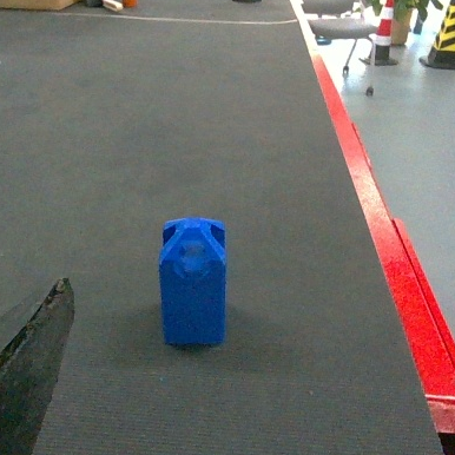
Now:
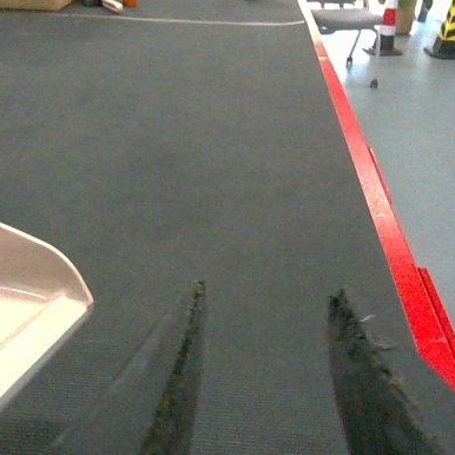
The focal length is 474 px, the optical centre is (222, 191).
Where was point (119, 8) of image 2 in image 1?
[119, 8]
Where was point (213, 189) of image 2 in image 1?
[204, 156]
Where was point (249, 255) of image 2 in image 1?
[235, 207]
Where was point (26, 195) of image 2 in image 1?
[28, 159]
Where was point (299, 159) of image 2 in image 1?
[286, 133]
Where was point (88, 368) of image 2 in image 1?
[83, 291]
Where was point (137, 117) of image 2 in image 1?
[134, 98]
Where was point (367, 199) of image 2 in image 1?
[348, 165]
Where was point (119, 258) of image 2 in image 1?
[114, 209]
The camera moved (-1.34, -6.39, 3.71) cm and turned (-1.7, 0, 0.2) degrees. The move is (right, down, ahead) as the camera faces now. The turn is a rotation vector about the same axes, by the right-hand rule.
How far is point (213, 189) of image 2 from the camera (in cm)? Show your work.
In image 1: (204, 156)
Lens distortion: small
With the camera's turn undone = (204, 156) rotated by (1.7, 0, -0.2) degrees = (204, 142)
Parallax in y = 142 − 189 = -47 px
Pixels from centre = 142 − 191 = -49 px
Depth = (focal length × move down − pixels from centre × move ahead) ÷ parallax = (474 × (-6.39) − (-49) × 3.71) ÷ (-47) = (-3028.86 − (-181.79)) ÷ (-47) = -2847.07 ÷ (-47) = 60.6 cm
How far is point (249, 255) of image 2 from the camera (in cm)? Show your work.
In image 1: (235, 207)
Lens distortion: small
With the camera's turn undone = (235, 207) rotated by (1.7, 0, -0.2) degrees = (235, 193)
Parallax in y = 193 − 255 = -62 px
Pixels from centre = 193 − 191 = 2 px
Depth = (focal length × move down − pixels from centre × move ahead) ÷ parallax = (474 × (-6.39) − 2 × 3.71) ÷ (-62) = (-3028.86 − 7.42) ÷ (-62) = -3036.28 ÷ (-62) = 49.0 cm
